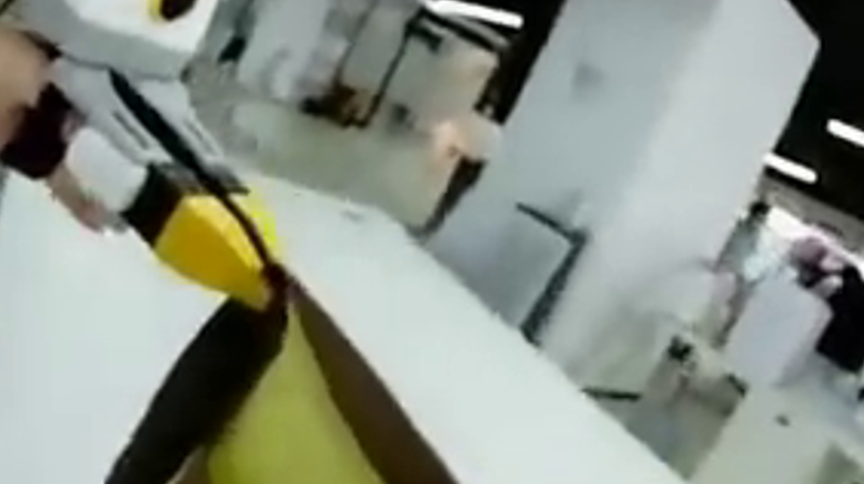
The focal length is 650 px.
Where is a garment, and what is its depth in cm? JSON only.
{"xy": [859, 304], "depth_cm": 406.8}
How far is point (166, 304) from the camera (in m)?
0.925
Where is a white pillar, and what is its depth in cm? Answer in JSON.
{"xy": [657, 102], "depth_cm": 304.7}
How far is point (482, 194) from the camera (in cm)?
374.5
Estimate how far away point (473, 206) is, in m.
3.721
